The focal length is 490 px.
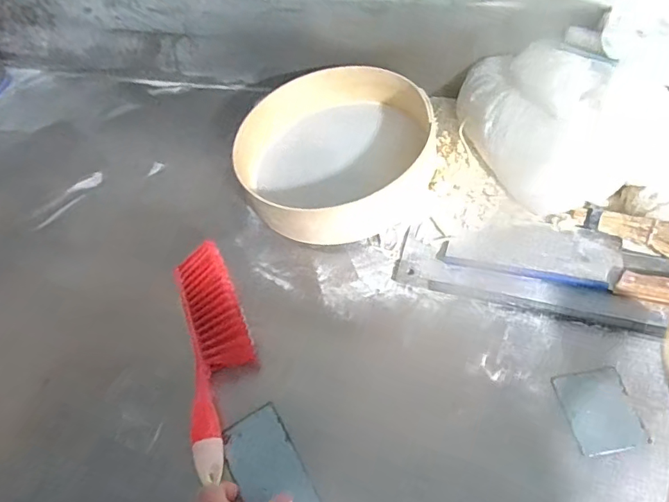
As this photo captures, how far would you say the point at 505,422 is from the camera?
535 mm

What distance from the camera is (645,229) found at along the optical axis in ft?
1.97

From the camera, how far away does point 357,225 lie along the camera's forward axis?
0.71 metres

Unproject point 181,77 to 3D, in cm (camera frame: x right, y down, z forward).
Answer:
(-30.1, -34.4, 99.4)

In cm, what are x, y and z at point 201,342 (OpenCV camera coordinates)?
(-16.3, 11.2, 61.3)

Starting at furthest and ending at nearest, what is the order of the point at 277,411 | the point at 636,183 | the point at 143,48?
1. the point at 143,48
2. the point at 636,183
3. the point at 277,411

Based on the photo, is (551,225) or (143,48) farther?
(143,48)

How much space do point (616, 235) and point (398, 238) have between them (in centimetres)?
28.8

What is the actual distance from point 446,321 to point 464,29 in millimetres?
439

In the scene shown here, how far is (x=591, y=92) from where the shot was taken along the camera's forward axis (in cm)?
62.6

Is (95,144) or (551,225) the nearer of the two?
(551,225)

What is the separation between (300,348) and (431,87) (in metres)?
0.50

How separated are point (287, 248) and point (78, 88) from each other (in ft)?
2.16

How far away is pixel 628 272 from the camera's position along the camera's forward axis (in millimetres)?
584

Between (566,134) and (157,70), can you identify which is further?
(157,70)

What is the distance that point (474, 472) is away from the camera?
51.2 centimetres

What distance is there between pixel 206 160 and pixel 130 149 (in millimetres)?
147

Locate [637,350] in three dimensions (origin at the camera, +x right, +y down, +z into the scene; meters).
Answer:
(0.357, 0.117, 0.558)

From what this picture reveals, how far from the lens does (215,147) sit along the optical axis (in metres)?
0.89

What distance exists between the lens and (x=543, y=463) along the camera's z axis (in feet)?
1.67

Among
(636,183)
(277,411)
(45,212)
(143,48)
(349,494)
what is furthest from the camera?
(143,48)

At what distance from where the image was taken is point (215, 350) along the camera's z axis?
0.61 m

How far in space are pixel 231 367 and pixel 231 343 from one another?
2.9 centimetres
